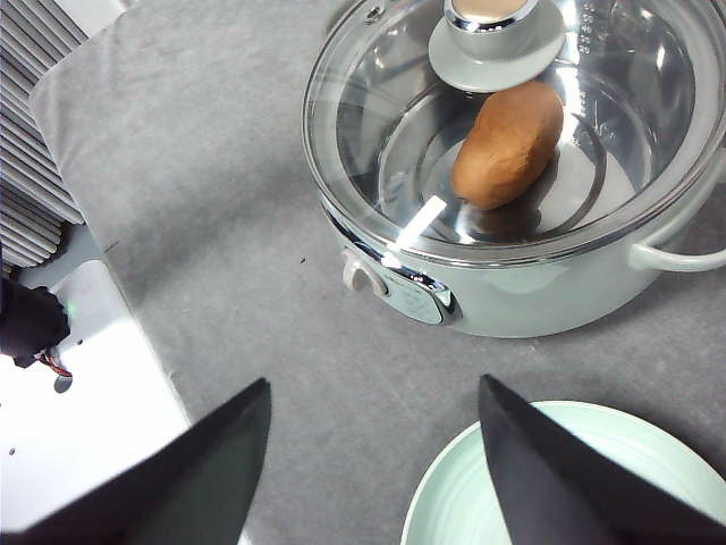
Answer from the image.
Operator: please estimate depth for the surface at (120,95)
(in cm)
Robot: 61.0 cm.
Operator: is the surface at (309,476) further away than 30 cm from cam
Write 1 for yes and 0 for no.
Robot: 1
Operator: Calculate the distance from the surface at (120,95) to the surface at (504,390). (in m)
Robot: 0.637 m.
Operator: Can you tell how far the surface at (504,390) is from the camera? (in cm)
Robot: 11.8 cm.
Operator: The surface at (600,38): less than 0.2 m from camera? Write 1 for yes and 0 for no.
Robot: 0
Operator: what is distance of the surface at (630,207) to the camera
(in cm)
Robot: 25.0 cm.
